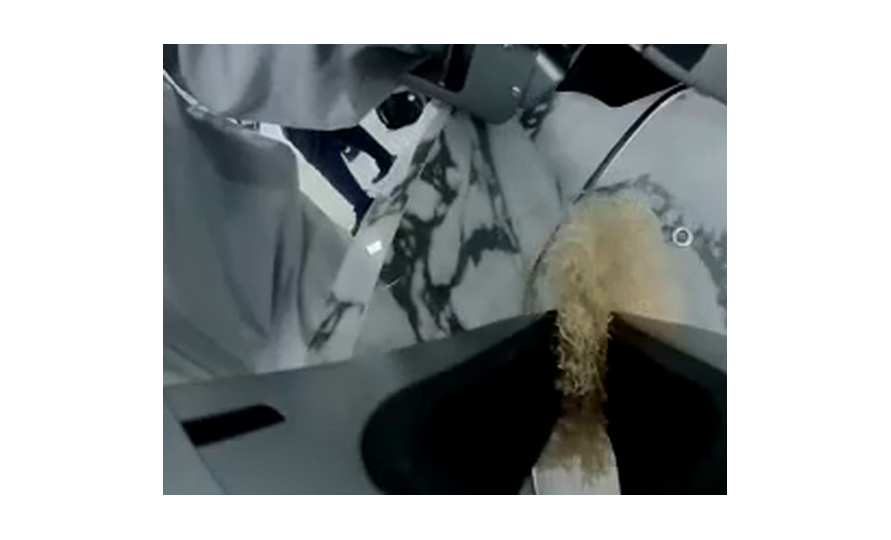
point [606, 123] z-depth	22.4 centimetres
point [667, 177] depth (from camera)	23.8 centimetres
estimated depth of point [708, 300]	18.1 centimetres
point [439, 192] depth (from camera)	16.1 centimetres
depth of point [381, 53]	13.6 centimetres
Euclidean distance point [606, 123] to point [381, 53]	18.6 centimetres
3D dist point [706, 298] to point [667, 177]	12.3 centimetres
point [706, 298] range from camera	18.2 centimetres
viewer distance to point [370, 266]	13.7 centimetres
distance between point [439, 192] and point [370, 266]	4.9 centimetres
